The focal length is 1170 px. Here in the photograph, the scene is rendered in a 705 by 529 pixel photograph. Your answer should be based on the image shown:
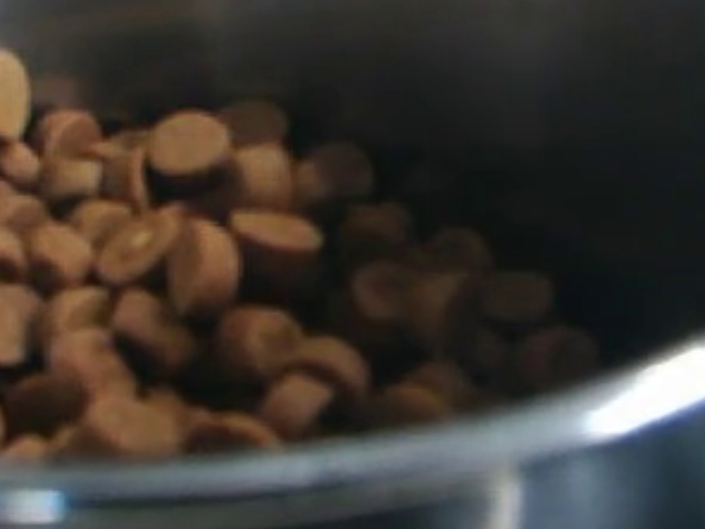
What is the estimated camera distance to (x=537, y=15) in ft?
0.428

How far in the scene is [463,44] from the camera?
13.5 cm

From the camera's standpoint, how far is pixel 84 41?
0.139 meters

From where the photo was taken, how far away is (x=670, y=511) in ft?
0.245

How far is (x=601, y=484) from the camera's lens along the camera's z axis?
0.220 feet

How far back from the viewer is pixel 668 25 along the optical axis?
0.120 m
